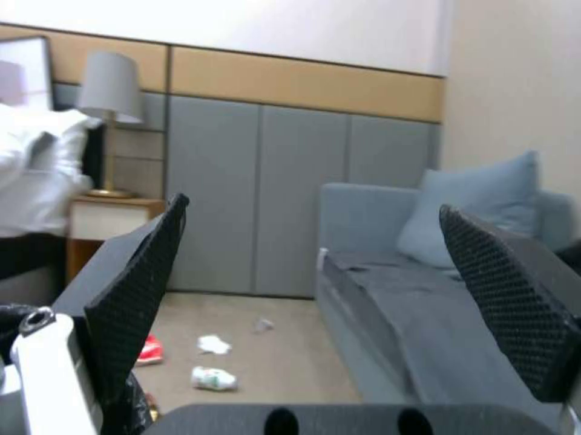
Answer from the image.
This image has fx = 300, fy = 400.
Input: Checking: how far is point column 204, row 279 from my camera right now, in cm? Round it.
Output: The depth is 183 centimetres.
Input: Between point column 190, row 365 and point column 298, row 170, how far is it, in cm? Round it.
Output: It's about 107 centimetres.
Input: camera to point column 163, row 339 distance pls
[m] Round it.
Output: Roughly 1.24 metres from the viewpoint.
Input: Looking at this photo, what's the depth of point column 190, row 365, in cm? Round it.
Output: Estimated at 106 centimetres.
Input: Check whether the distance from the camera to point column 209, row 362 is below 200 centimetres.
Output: Yes.
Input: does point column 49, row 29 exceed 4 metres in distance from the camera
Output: No.
